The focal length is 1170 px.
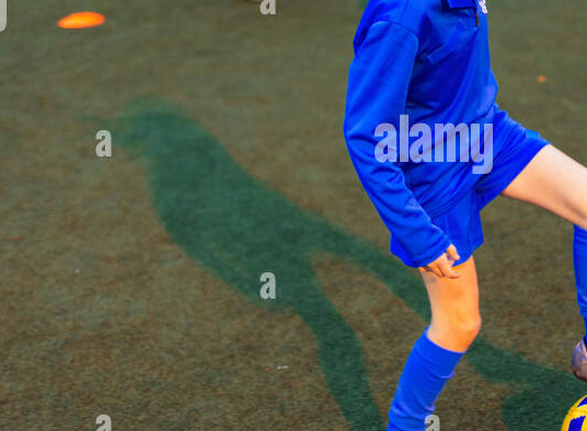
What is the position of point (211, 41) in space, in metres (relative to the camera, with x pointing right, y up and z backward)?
(-0.54, 1.18, -8.01)

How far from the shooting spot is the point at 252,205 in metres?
5.55

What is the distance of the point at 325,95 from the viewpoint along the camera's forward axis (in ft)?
22.5

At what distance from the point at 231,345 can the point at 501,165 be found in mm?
1440

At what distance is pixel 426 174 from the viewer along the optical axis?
3.18m

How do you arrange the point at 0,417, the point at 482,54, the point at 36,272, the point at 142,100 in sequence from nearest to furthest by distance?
1. the point at 482,54
2. the point at 0,417
3. the point at 36,272
4. the point at 142,100

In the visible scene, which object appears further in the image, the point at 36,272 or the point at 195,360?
the point at 36,272

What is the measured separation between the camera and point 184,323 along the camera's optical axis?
4577 millimetres

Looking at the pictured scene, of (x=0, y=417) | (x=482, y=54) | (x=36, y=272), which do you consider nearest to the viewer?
(x=482, y=54)

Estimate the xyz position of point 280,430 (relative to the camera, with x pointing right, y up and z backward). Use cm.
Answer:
(-4, -70, -386)

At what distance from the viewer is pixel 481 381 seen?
402 centimetres

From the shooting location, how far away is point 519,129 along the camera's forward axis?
3.47 m

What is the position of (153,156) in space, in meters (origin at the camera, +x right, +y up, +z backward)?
(-0.71, 0.30, -6.17)

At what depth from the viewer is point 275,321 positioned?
4540 millimetres

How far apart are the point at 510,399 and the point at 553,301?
695mm

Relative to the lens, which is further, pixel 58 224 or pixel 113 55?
pixel 113 55

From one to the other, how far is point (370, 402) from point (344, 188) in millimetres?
1840

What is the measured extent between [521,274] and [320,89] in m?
2.59

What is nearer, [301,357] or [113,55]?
[301,357]

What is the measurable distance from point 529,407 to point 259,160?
2554 millimetres

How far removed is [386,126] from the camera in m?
2.97

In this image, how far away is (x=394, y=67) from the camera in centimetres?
295

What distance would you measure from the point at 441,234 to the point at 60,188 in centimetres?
327
